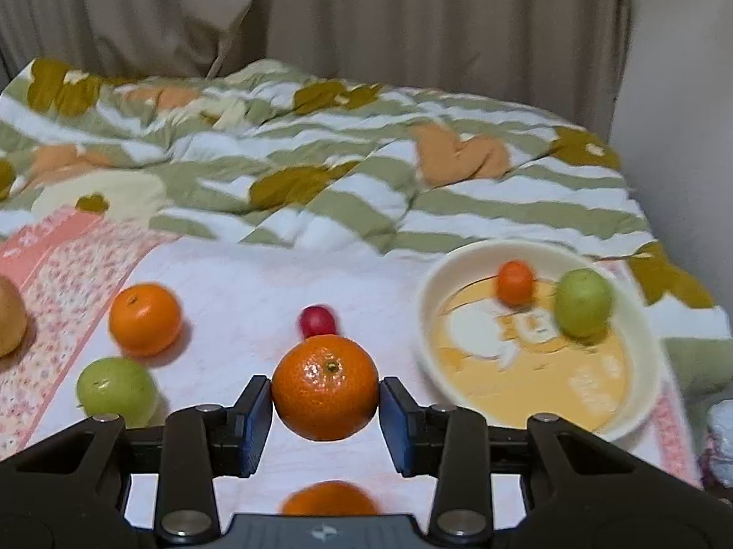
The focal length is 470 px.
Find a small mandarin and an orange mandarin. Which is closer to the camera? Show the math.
Small mandarin: pixel (515, 282), depth ≈ 35.2 cm
Orange mandarin: pixel (325, 396), depth ≈ 13.0 cm
Comparison: 13.0 < 35.2
Closer to the camera: orange mandarin
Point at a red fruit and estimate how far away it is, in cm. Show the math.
Pixel: (317, 321)
Endpoints: (298, 323), (337, 318)
Apparent size = √((337 - 298)² + (323 - 318)²) = 39 px
Actual size ≈ 2.9 cm
Distance from the camera = focal length × actual size / apparent size = 470 × 2.9 / 39 = 34.9 cm
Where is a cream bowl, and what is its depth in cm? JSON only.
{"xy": [630, 392], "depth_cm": 28.7}
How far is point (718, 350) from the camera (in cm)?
43.0
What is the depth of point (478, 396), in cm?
30.3
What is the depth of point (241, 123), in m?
1.10
